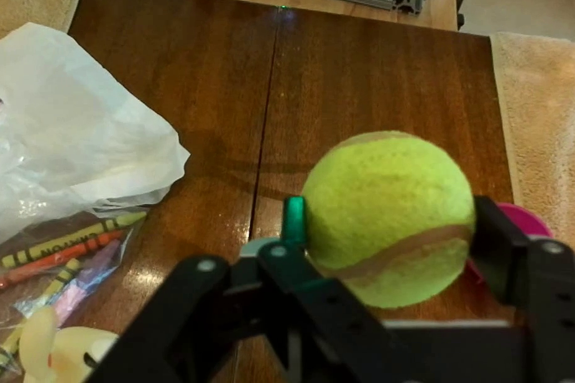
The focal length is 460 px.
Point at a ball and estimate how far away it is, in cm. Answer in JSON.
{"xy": [389, 209], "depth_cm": 13.6}
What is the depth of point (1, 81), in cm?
33.9
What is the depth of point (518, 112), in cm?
41.0
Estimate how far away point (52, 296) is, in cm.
26.4
